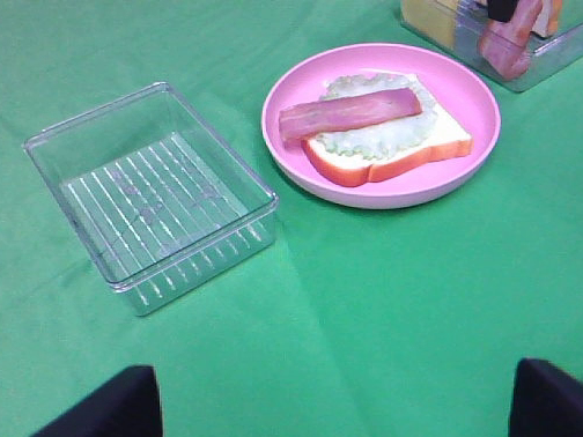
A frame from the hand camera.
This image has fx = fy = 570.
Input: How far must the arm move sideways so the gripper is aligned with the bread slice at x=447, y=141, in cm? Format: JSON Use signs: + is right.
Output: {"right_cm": 10.5}
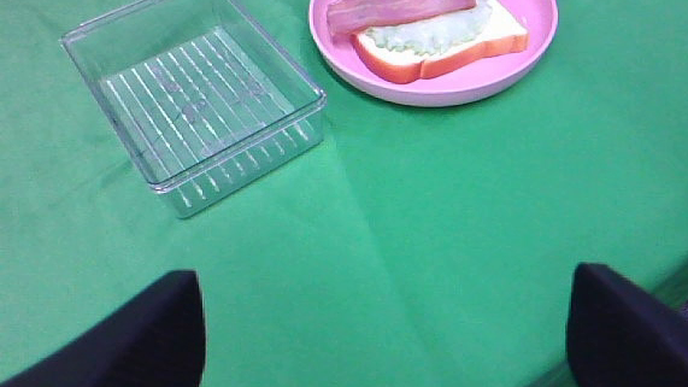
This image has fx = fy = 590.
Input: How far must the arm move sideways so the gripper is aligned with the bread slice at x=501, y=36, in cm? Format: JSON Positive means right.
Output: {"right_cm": 10.4}
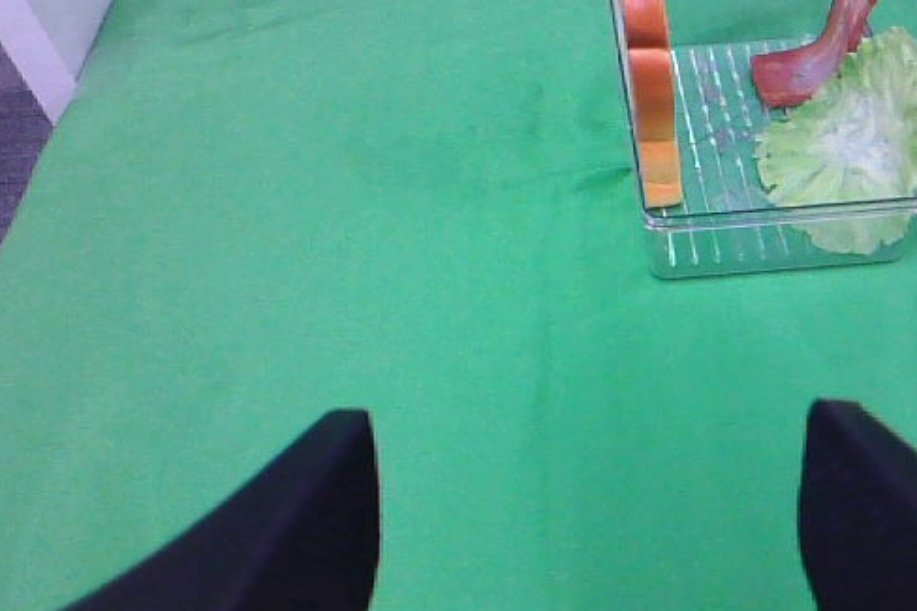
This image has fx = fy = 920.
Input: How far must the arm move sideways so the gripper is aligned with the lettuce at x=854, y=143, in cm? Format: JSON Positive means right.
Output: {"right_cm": 14.3}
